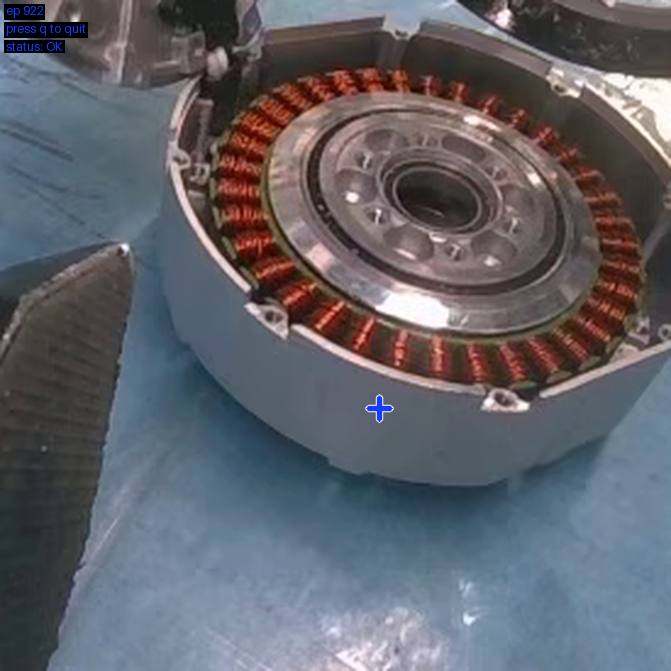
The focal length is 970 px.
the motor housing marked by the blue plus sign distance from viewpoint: 128 mm.
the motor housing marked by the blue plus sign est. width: 85 mm.
